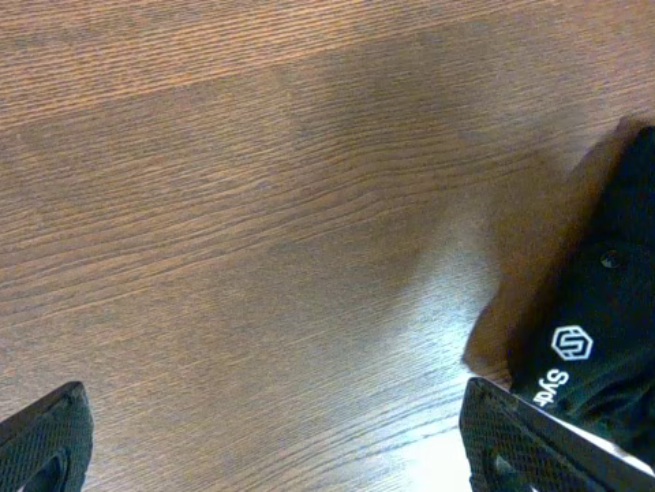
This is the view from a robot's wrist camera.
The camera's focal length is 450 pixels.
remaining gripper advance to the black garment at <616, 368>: 6.2 in
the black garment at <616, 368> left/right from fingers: right: 8.9 in
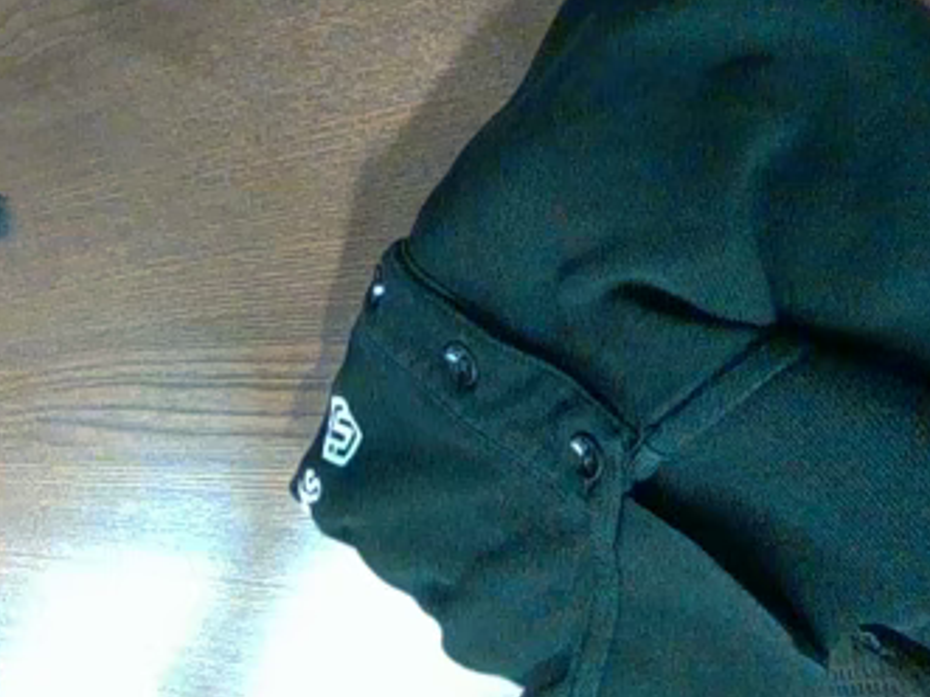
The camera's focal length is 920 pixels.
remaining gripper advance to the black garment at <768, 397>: 4.2 in
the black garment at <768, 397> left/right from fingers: right: 3.2 in
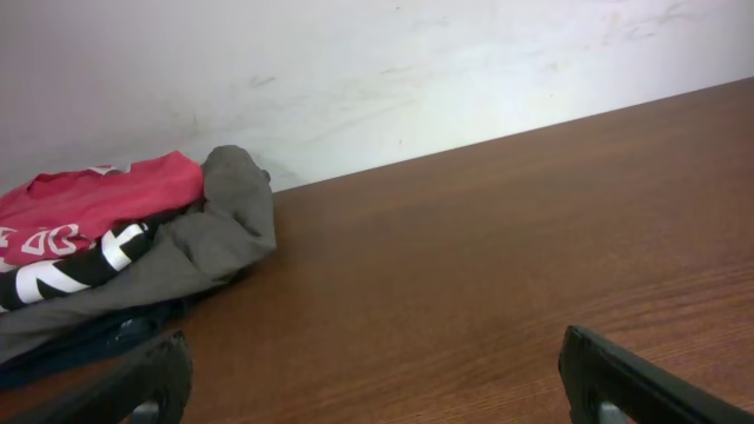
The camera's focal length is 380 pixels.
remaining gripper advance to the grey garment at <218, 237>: 10.3 in
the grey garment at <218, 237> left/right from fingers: left: 6.3 in
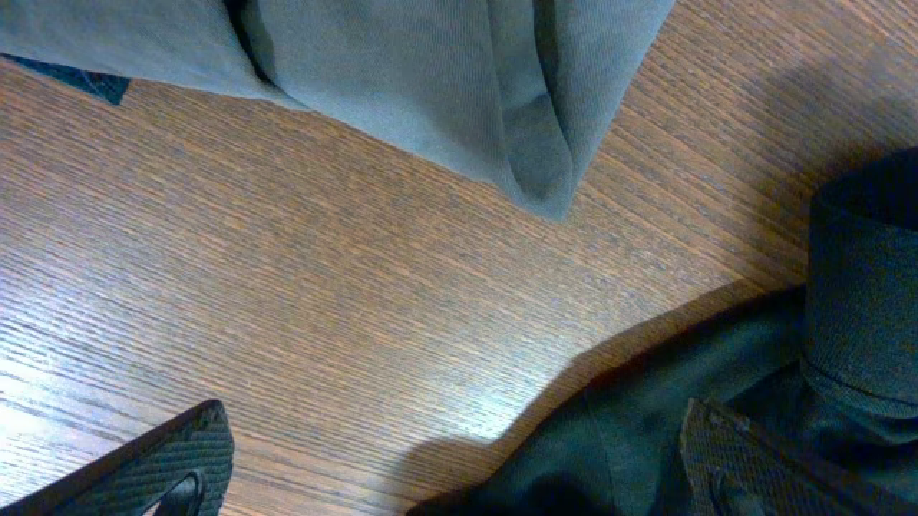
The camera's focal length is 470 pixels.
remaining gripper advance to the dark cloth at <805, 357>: 3.1 in
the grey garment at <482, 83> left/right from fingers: right: 0.2 in
